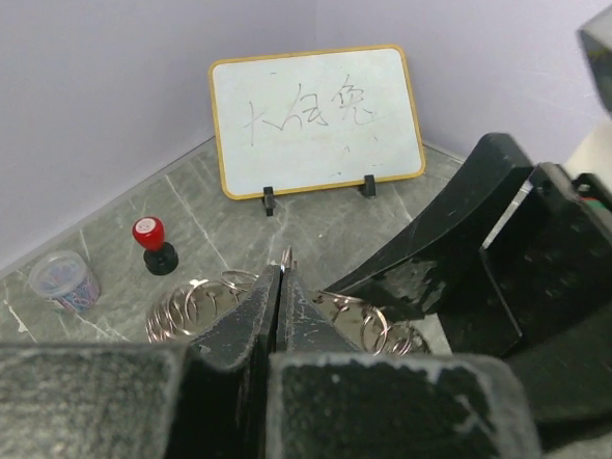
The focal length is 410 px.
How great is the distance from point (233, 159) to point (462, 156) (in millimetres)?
375

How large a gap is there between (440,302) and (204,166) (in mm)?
530

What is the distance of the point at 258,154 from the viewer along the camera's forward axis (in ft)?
1.91

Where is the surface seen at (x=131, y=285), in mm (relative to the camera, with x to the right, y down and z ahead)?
(-221, 70, 509)

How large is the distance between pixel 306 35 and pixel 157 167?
374 mm

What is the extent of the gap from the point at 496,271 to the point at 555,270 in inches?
1.20

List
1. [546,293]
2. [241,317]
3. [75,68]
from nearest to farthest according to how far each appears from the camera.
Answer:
[241,317] < [546,293] < [75,68]

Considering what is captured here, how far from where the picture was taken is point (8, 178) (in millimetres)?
499

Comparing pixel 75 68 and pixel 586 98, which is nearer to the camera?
pixel 75 68

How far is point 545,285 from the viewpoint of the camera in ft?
0.48

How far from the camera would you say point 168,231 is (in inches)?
22.38

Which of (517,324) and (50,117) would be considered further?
(50,117)

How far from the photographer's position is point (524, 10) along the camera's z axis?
529mm

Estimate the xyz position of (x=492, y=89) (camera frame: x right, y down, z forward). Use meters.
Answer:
(0.283, -0.212, 0.615)

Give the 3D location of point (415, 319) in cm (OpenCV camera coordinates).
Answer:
(5.5, 4.5, 20.7)

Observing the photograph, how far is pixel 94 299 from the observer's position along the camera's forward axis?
490mm

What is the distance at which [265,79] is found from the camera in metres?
0.60

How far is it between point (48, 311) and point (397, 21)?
65.5 centimetres

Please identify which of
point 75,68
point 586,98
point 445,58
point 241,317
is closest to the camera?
point 241,317

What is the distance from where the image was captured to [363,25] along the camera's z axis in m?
0.70

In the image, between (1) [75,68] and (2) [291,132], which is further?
(2) [291,132]

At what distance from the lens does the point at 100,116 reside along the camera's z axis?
551mm

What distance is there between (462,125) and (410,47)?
0.508ft
